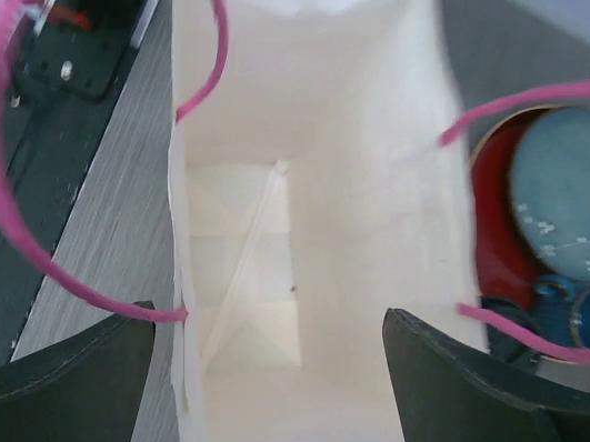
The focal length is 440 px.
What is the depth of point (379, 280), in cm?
25.5
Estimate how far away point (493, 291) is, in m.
0.489
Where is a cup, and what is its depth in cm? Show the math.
Location: (573, 319)
Edge pixels: (576, 346), (583, 284)
Apparent size = sqrt((583 - 576)^2 + (346 - 284)^2) = 62 px
True size: about 6.5 cm
Depth = focal length * true size / apparent size = 440 * 6.5 / 62 = 46.1 cm
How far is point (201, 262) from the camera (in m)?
0.415
